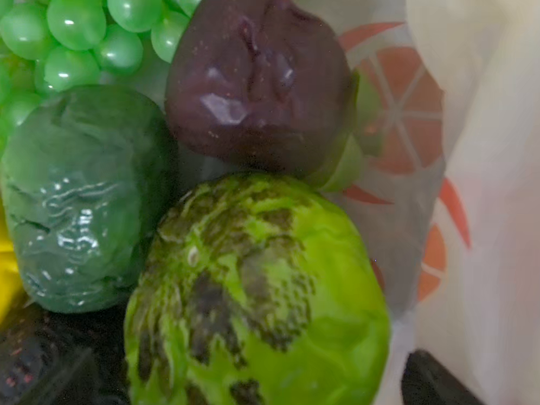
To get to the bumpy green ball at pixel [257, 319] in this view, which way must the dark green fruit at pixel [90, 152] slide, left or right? Right
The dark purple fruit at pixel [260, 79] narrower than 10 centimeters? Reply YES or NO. YES
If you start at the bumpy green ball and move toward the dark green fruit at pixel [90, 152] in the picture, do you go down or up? Up
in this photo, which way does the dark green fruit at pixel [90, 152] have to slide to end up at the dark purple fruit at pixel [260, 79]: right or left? Right
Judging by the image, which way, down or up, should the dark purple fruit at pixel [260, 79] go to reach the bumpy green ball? Down
